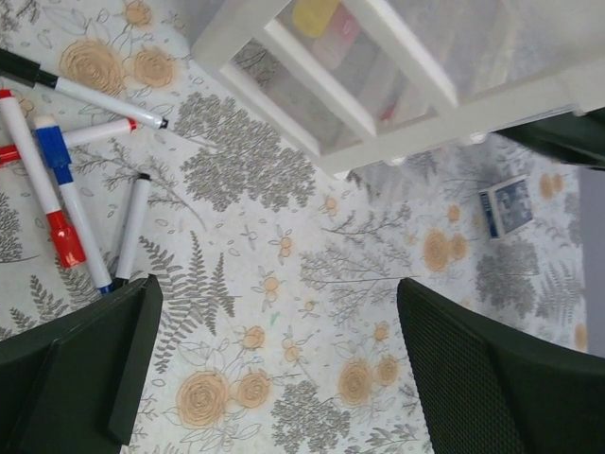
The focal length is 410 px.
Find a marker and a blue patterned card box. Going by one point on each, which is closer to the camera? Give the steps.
Marker: pixel (8, 65), depth ≈ 23.2 cm
Blue patterned card box: pixel (505, 198), depth ≈ 49.8 cm
Compare the depths: 23.2 < 49.8
Closer to the camera: marker
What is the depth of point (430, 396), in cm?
11.6
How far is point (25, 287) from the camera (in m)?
0.237
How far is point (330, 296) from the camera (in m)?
0.361
